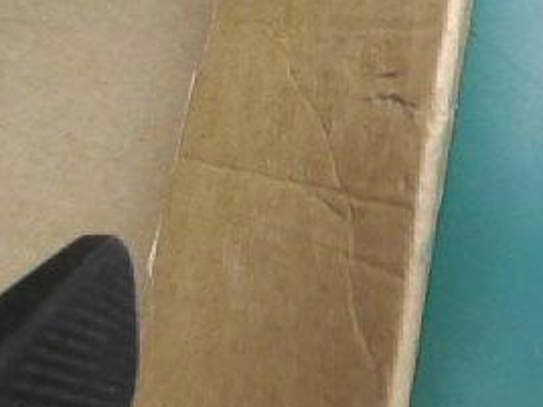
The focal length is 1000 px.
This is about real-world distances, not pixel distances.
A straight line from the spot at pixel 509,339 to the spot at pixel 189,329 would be 95 millimeters long.
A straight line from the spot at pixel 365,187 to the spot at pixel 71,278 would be 116 millimeters long.
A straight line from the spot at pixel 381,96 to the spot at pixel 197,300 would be 85 millimeters long.
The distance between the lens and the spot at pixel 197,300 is 275 millimeters.
